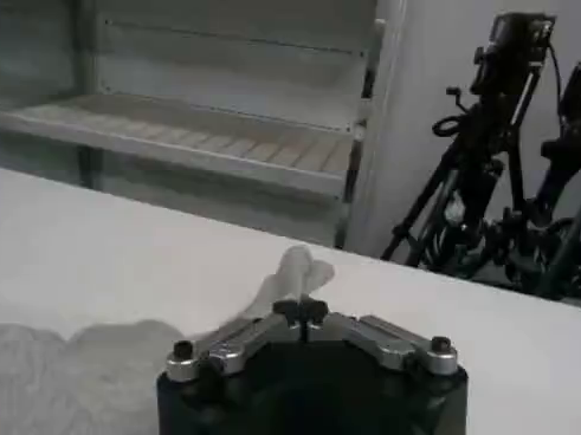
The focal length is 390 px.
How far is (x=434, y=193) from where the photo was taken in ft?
3.550

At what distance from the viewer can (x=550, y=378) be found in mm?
281

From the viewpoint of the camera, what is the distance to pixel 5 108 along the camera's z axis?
1033mm

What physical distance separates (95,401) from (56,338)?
0.071 meters

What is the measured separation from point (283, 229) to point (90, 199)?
841mm

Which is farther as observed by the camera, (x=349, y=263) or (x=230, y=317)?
(x=349, y=263)

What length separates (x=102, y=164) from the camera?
1.364 metres

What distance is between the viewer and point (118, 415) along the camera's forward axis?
8.34 inches

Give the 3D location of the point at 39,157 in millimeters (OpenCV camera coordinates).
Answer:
(-765, -182, 1188)

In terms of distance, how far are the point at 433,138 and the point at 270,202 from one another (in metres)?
0.522

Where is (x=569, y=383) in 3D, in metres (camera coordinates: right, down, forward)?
(0.202, 0.120, 0.279)

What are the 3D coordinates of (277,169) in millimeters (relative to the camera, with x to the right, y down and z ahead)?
(-27, -97, 804)

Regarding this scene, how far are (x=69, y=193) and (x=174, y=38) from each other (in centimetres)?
86.1

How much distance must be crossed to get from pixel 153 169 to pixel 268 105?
1.504ft

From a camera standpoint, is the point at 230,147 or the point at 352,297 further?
the point at 230,147

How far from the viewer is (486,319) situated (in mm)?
335

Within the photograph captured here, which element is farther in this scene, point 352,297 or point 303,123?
point 303,123

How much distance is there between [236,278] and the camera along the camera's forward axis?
0.349m

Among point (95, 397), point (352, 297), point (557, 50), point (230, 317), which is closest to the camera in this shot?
point (95, 397)

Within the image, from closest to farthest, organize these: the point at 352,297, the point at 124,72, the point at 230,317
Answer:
the point at 230,317 < the point at 352,297 < the point at 124,72

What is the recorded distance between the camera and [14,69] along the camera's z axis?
103.7 centimetres

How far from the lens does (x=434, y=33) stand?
43.06 inches

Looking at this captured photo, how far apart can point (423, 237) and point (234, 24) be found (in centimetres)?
77.3
